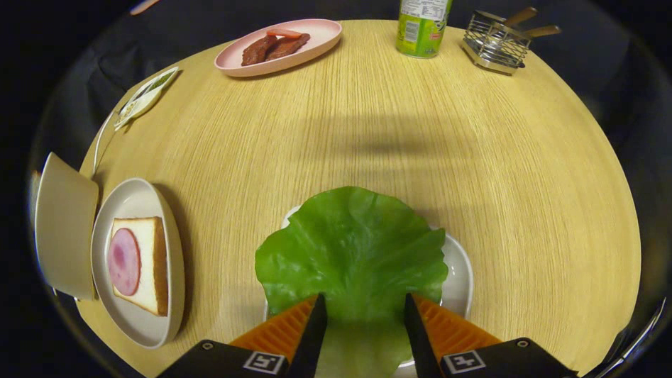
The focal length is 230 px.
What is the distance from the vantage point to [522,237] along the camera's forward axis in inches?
5.67

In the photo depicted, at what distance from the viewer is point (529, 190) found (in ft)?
0.524

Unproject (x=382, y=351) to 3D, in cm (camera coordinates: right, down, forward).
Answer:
(2.4, 11.3, 10.7)

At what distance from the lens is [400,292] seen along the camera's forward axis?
0.125m

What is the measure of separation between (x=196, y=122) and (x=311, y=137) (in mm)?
177

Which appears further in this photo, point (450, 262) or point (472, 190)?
point (472, 190)

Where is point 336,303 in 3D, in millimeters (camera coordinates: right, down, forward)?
(-2, 80, 126)

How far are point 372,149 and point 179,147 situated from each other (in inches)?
9.38

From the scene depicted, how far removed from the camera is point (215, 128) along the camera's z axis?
9.71 inches

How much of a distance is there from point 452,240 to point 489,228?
0.130 ft

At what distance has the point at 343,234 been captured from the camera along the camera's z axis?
0.459 ft

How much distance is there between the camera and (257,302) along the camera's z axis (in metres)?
0.157

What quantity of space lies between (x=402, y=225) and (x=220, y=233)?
0.154 meters

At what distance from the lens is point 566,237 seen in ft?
0.435

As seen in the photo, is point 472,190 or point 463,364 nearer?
point 463,364

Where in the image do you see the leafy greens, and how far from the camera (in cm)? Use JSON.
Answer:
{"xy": [351, 249], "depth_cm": 13.5}

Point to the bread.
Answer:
(147, 262)

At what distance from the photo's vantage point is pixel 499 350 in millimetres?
50
